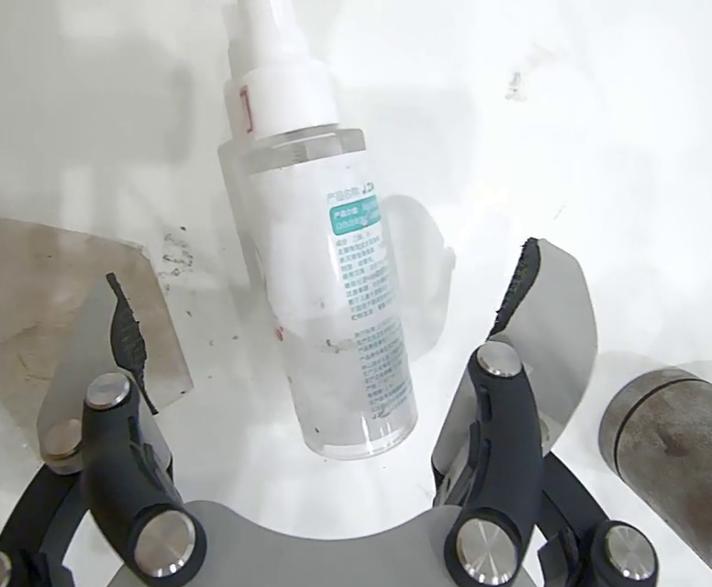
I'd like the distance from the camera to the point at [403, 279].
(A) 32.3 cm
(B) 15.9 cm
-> B
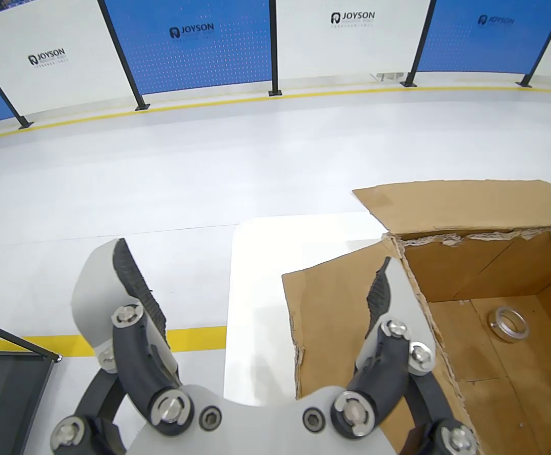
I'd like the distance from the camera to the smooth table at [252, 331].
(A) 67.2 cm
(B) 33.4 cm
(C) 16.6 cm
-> B
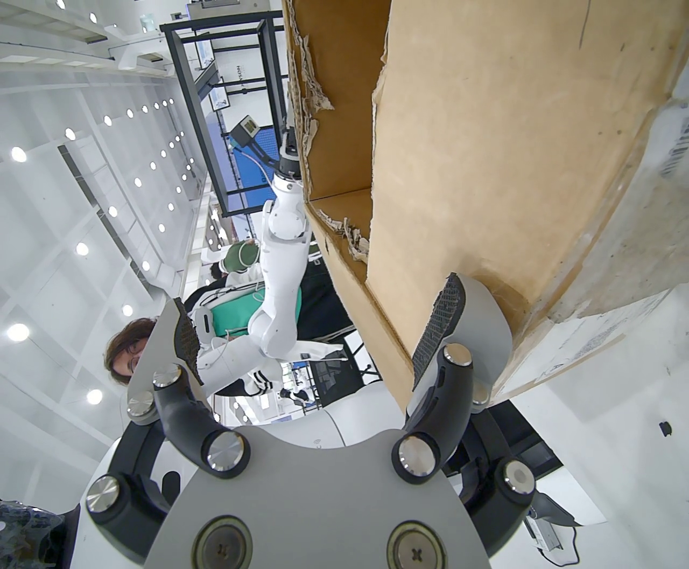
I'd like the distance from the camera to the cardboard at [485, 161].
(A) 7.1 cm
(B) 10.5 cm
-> B
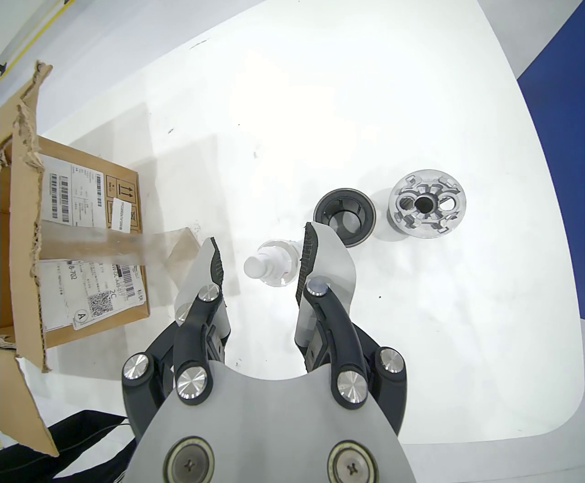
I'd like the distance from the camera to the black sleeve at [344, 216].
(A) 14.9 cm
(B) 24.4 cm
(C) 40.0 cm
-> B
